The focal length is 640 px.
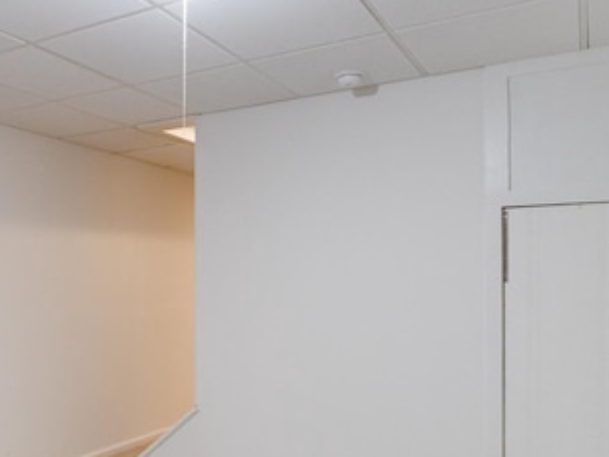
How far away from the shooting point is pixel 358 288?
3468mm

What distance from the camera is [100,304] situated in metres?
4.67

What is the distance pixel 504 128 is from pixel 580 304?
34.2 inches

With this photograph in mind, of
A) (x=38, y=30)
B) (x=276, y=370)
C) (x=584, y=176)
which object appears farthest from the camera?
(x=276, y=370)

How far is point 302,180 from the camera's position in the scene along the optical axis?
12.0 feet

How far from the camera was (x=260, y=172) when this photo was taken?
12.3ft

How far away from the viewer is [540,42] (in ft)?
9.73

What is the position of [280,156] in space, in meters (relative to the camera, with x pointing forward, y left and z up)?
(3.71, 0.15, 0.40)

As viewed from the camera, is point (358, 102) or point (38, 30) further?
point (358, 102)

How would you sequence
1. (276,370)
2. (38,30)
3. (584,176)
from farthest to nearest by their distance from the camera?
(276,370) > (584,176) > (38,30)

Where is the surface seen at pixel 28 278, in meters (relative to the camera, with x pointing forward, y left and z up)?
(4.05, 1.86, -0.33)

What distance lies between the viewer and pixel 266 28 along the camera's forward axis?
266cm

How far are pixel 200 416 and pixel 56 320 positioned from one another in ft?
4.29

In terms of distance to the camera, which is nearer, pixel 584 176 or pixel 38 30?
pixel 38 30

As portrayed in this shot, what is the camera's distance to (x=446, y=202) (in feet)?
10.9

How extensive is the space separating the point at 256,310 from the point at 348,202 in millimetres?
816

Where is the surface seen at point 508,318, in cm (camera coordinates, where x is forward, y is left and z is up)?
(314, -93, -43)

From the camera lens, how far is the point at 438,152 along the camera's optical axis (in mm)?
3357

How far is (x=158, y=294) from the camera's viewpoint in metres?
5.30

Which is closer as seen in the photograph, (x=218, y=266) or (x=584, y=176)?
(x=584, y=176)

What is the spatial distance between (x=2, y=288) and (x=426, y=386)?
2.65 metres

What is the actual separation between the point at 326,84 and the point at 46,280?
2305mm

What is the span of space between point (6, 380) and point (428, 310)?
8.72 ft
